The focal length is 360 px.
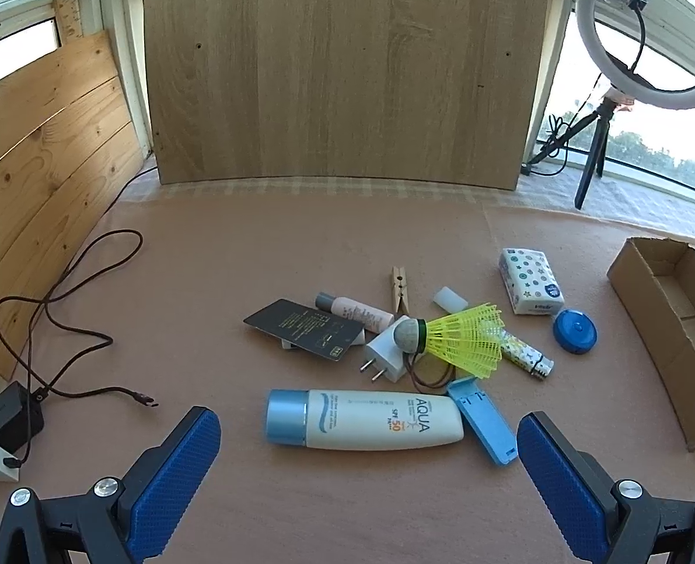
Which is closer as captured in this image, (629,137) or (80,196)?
(80,196)

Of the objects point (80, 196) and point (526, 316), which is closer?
point (526, 316)

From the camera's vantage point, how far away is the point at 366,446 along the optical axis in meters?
0.232

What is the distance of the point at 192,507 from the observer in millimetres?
209

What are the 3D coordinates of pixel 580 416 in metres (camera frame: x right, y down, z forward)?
(0.207, 0.118, 0.254)

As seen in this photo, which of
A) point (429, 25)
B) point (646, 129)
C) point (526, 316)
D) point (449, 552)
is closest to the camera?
point (449, 552)

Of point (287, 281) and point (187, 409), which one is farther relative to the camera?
point (287, 281)

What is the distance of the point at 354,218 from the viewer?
1.424ft

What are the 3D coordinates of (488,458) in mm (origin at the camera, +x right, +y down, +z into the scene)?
(108, 135, 236)

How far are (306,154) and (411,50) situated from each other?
204mm

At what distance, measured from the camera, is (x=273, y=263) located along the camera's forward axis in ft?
1.243

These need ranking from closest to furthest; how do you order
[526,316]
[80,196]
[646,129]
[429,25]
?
[526,316] → [429,25] → [80,196] → [646,129]

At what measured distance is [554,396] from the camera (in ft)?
0.884

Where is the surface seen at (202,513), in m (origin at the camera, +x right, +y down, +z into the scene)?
(-0.109, 0.165, 0.206)

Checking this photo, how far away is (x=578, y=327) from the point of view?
0.306 m

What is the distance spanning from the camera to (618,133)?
556 mm

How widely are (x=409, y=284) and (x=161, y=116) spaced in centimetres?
42.6

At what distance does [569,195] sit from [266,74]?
0.504 meters

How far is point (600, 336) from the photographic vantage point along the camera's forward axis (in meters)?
0.313

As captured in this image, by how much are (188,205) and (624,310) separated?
1.916 ft

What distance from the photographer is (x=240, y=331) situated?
318 millimetres

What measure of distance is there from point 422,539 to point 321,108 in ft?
1.594

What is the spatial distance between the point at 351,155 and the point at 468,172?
0.563 feet
